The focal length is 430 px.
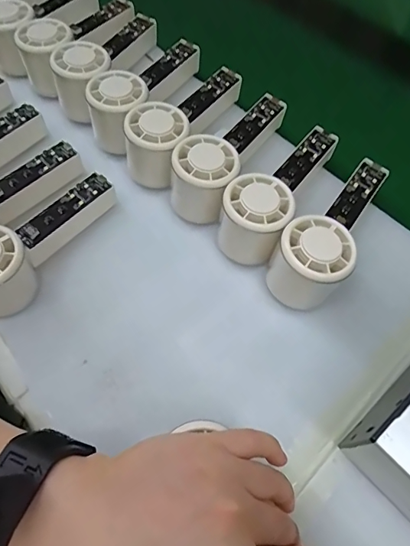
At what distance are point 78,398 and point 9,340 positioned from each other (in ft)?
0.26

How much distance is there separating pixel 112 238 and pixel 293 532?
0.27m

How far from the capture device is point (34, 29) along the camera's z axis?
0.44 m

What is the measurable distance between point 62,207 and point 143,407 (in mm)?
179

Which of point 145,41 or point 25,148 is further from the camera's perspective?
point 145,41

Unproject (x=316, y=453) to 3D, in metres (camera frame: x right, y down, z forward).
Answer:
(0.079, 0.128, 0.302)

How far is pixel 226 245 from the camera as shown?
0.36 m

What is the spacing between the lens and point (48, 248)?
36.1 cm

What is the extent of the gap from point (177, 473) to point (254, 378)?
120 mm

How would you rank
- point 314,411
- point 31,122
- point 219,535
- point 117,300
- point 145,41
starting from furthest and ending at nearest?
1. point 145,41
2. point 31,122
3. point 117,300
4. point 314,411
5. point 219,535

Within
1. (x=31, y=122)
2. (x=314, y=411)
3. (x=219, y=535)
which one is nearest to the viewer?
(x=219, y=535)

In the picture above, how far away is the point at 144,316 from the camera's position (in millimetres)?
347

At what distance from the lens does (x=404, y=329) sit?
1.120ft

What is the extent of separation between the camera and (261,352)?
334 mm

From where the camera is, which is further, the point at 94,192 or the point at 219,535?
the point at 94,192

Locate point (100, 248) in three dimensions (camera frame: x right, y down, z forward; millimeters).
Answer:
(-94, -22, 383)

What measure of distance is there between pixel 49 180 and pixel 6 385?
0.595 ft

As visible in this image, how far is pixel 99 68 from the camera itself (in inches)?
16.01

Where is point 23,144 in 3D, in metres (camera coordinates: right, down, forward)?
(-0.179, -0.127, 0.420)

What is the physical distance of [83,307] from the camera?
0.35m

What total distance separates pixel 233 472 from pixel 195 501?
0.03m

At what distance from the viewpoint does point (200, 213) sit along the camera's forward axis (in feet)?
1.24

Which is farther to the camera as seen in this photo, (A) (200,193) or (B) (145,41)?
(B) (145,41)
